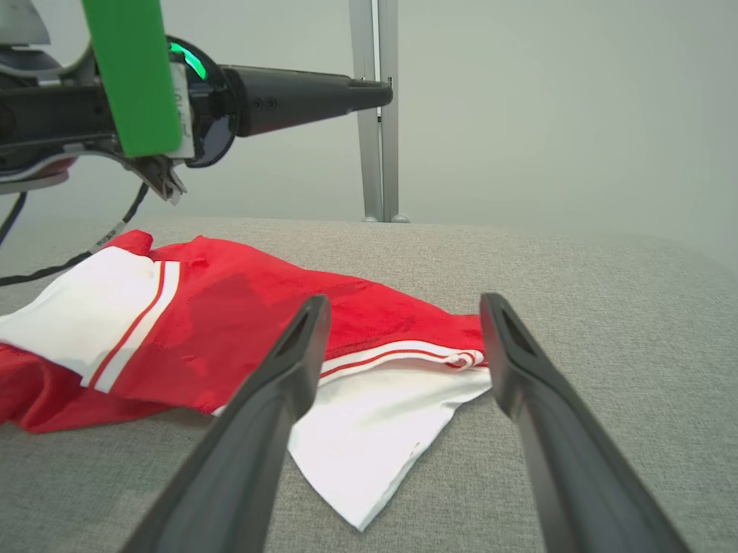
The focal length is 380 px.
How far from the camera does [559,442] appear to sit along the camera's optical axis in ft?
0.216

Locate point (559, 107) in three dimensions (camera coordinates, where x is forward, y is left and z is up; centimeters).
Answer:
(61.6, -32.1, 28.5)

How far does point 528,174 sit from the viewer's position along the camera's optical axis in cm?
68.4

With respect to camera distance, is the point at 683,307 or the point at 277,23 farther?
the point at 277,23

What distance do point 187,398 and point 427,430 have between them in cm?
14.2

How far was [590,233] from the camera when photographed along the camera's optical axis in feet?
1.371

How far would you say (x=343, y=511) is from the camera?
184 millimetres

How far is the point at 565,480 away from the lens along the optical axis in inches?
2.39

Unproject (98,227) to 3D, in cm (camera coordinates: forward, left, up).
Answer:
(46.9, 32.6, 5.9)

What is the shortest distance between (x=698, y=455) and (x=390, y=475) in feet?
0.567

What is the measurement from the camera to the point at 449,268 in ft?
1.172

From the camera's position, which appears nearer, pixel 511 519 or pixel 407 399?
pixel 511 519

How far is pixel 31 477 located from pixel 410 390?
0.215 metres

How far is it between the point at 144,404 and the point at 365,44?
1.926 ft

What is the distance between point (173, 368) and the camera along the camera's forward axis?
241 millimetres

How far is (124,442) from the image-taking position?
0.725 ft

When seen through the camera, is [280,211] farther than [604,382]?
Yes

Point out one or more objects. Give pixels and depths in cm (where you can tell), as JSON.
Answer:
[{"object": "cushion", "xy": [629, 346], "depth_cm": 26.5}, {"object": "garment", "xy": [260, 307]}]
